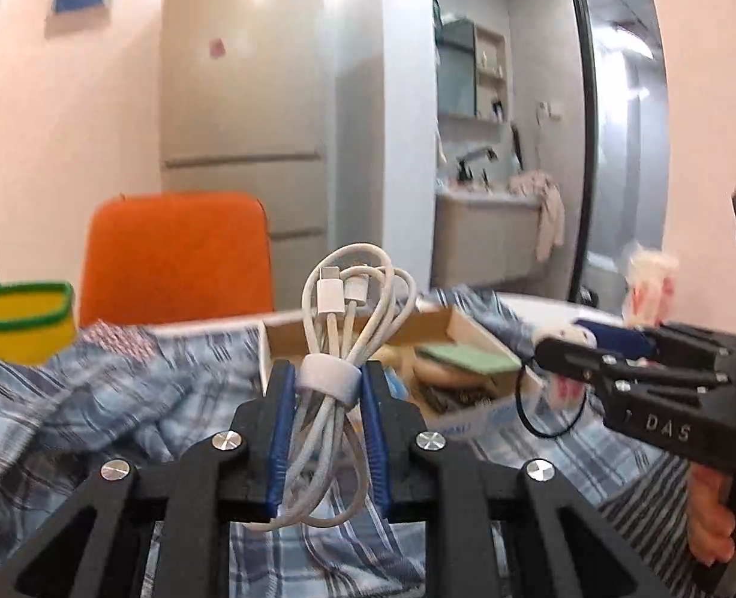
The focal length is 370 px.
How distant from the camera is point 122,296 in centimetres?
52.5

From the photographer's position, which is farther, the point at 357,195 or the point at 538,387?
the point at 357,195

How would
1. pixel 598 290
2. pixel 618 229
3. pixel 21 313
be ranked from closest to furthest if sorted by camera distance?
pixel 21 313, pixel 598 290, pixel 618 229

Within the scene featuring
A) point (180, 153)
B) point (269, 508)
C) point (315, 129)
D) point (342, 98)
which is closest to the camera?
point (269, 508)

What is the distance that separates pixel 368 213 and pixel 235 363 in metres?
1.149

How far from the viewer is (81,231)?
119.1cm

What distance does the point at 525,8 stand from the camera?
5.385 ft

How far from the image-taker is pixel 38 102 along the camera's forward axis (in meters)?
0.895

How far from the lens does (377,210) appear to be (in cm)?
139.3

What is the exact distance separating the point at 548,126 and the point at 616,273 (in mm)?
1005

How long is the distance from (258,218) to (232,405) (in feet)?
1.045

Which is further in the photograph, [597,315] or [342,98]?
[342,98]

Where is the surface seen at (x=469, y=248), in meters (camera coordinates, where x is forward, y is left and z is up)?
(1.590, -0.454, 0.218)

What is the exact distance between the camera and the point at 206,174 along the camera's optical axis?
3.118 ft

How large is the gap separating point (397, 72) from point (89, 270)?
120.4cm

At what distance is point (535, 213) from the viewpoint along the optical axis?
1.729 m

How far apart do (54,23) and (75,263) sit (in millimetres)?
1125

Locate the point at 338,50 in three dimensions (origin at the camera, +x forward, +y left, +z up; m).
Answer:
(1.413, 0.103, 1.136)

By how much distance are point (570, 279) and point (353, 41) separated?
66.50 inches

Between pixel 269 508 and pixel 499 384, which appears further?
pixel 499 384

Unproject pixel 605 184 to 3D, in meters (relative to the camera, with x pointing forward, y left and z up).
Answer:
(2.759, -2.223, 0.988)

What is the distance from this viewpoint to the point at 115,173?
1.187 m

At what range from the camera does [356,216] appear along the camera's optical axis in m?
1.548
